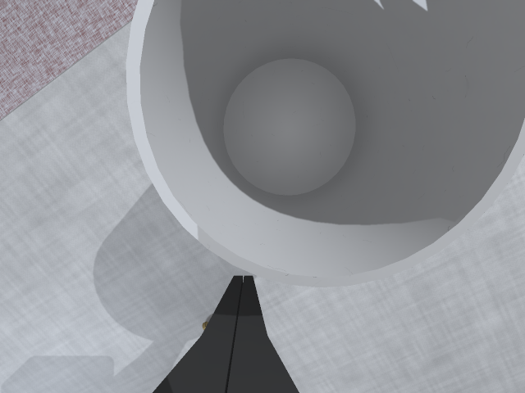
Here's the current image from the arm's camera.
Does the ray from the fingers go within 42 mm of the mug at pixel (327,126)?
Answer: No
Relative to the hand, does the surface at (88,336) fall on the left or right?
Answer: Confirmed: left.
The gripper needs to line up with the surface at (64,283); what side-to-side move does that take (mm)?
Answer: Should be 144 mm to the left.
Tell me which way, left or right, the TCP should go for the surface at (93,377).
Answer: That's left.
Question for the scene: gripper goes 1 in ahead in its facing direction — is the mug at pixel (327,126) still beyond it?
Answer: Yes
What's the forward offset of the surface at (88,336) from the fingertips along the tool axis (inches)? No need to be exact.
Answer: 2 in from the fingertips.
